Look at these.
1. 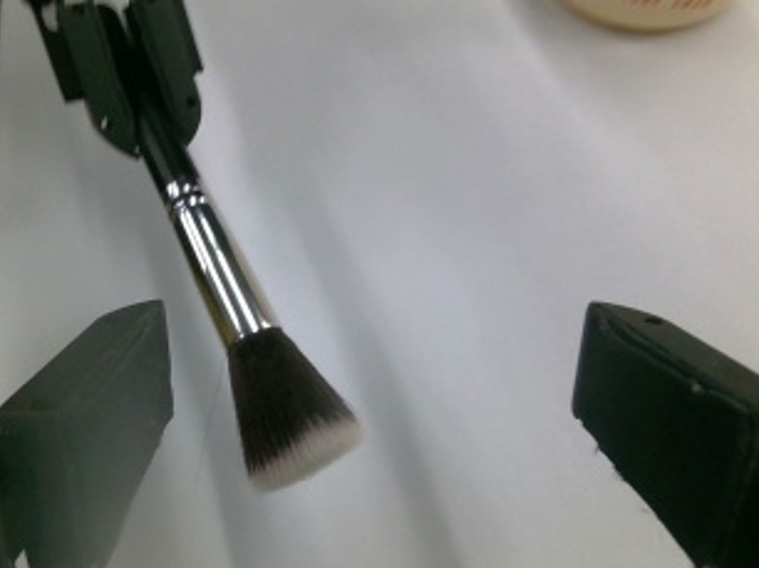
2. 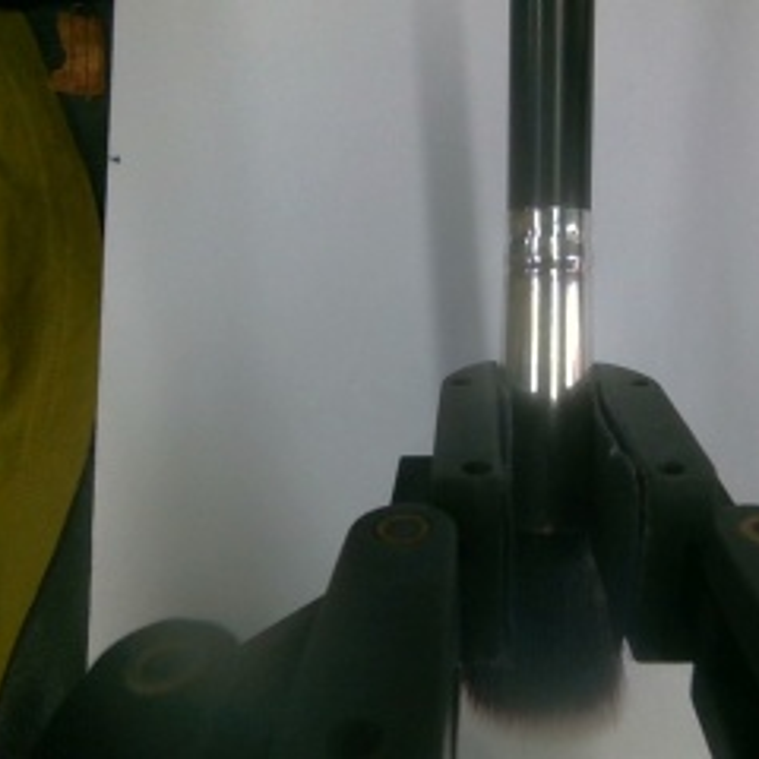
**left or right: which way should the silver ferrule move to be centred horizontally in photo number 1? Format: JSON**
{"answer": "right"}

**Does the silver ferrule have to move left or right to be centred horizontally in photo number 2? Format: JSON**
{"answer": "left"}

